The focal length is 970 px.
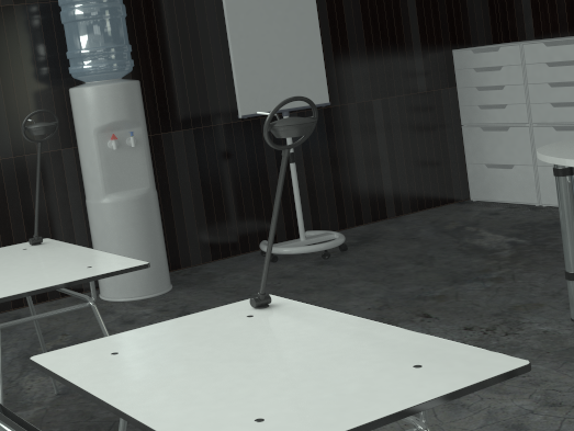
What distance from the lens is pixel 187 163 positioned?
6.20m

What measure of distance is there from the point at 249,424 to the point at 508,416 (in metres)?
1.88

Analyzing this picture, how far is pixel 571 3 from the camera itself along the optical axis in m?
7.28

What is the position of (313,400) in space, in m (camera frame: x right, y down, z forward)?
(0.05, 0.34, 1.86)

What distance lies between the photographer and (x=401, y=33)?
7.22 m

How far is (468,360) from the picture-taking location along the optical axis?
201 centimetres

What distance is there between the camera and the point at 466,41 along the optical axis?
25.0 ft

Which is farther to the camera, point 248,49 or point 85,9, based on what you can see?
point 248,49

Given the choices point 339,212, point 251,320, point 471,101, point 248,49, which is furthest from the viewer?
point 471,101

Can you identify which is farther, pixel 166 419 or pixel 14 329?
pixel 14 329

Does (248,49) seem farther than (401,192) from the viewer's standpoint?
No

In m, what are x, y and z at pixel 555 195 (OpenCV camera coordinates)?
(1.86, -0.15, 7.04)

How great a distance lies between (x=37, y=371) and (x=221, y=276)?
1724 mm

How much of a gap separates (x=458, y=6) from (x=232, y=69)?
7.08ft

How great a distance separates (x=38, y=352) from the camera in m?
4.69

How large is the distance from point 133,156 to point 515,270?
7.13ft

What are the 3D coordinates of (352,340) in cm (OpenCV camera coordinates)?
(14, 27, 221)

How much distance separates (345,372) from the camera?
2.01 meters

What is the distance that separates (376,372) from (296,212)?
429 centimetres

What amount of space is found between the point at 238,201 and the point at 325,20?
1.44 meters

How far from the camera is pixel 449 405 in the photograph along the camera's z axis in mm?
3592

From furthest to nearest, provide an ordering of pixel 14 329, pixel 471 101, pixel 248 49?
pixel 471 101
pixel 248 49
pixel 14 329

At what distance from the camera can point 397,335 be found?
2.22 metres
